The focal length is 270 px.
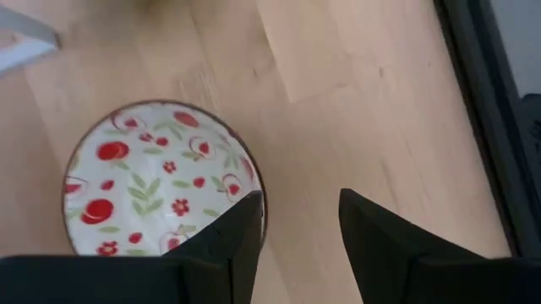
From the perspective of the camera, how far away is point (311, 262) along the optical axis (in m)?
0.193

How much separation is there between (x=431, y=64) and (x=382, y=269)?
0.521ft

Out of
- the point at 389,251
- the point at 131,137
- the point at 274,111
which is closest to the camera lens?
the point at 389,251

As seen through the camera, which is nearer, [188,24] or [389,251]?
[389,251]

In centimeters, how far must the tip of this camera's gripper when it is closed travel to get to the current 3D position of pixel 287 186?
8.3

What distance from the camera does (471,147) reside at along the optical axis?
0.179m

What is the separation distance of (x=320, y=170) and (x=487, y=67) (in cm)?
12.1

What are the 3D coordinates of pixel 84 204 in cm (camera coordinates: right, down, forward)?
(-11.2, 3.1, 16.3)

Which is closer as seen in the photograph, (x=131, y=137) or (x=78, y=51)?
(x=131, y=137)

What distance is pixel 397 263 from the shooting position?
64 mm

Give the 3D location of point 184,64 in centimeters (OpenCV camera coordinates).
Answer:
(-6.2, -6.3, 19.4)

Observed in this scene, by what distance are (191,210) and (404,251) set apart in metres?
0.161

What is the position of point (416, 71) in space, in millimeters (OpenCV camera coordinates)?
(96, -54, 180)

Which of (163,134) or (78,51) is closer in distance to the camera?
(163,134)

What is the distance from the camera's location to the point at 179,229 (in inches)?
7.68

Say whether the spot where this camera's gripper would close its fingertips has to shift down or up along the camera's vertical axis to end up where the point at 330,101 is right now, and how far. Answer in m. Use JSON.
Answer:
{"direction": "up", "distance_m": 0.053}

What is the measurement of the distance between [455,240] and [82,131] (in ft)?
0.915

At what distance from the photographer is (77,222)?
6.25 inches

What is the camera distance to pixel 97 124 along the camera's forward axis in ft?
0.488

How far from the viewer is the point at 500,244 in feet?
0.593

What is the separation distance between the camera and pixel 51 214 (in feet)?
0.694

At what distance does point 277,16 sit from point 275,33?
0.45 inches

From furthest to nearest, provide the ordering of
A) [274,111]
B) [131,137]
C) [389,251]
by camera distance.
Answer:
[274,111] > [131,137] > [389,251]

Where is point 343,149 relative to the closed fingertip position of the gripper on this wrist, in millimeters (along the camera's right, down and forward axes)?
(39, -21, 78)

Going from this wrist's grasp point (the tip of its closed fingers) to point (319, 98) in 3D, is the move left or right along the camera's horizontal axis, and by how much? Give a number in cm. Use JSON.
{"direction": "right", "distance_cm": 2.2}

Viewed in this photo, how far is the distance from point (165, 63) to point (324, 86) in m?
0.114

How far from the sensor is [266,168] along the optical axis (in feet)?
0.633
